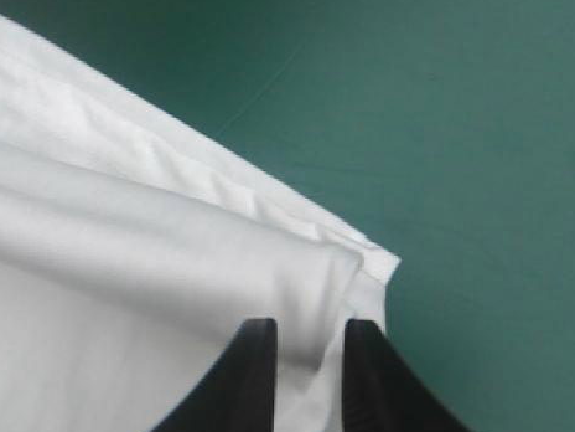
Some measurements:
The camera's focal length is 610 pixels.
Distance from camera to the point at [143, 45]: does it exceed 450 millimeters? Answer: No
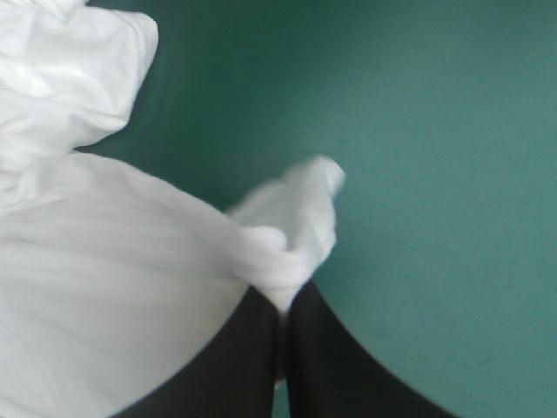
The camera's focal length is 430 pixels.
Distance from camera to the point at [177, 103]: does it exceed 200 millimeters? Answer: Yes
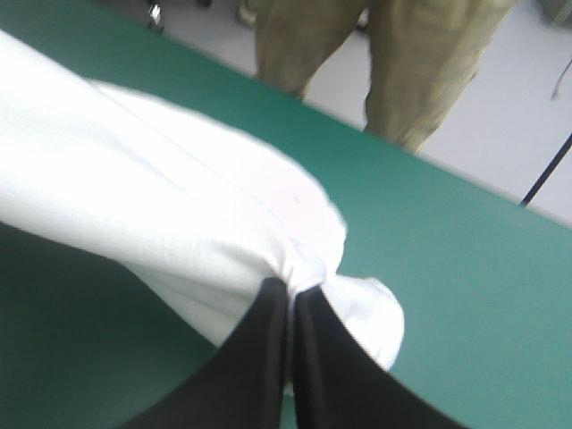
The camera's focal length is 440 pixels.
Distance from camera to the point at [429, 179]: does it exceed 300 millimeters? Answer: Yes
